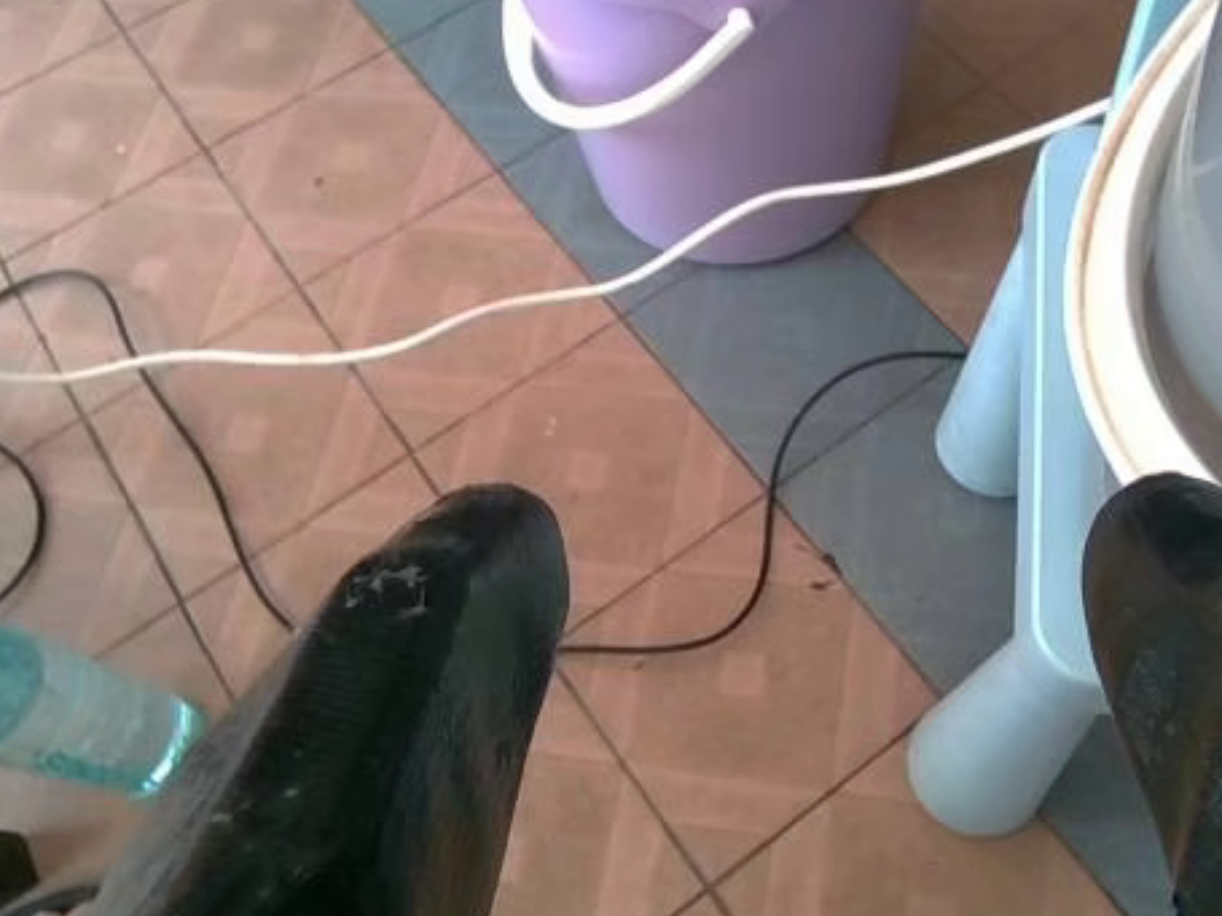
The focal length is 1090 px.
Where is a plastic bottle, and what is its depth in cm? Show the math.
Pixel: (1, 694)
Edge pixels: (26, 770), (55, 645)
Apparent span = sqrt((55 - 26)^2 + (770 - 645)^2) = 128 px
Real span: about 6.9 cm
Distance from the camera = focal length * real span / apparent span = 1090 * 6.9 / 128 = 58.8 cm
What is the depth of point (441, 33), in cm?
97.7
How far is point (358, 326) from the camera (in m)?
0.86
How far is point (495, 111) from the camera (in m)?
0.94
